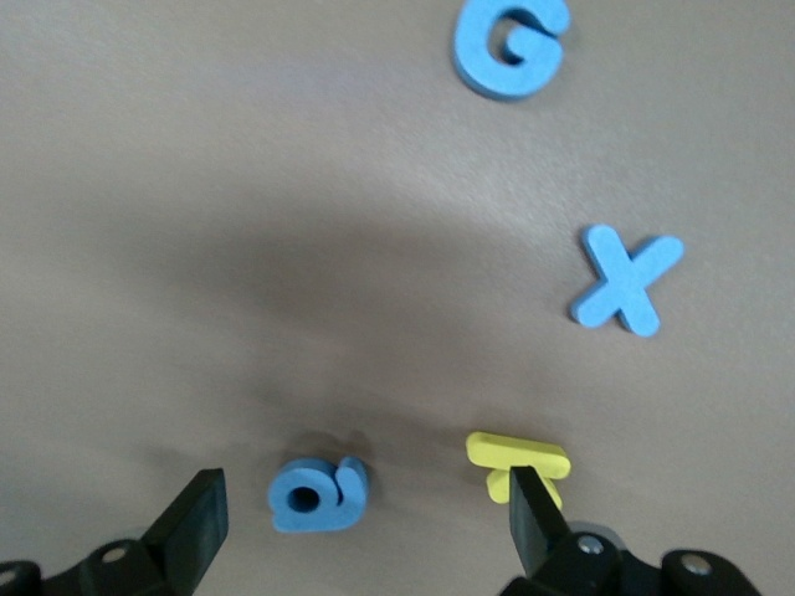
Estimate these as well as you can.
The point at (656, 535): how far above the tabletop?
Its height is 0.0 cm.
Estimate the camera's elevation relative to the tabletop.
The camera is at 15.4 cm.
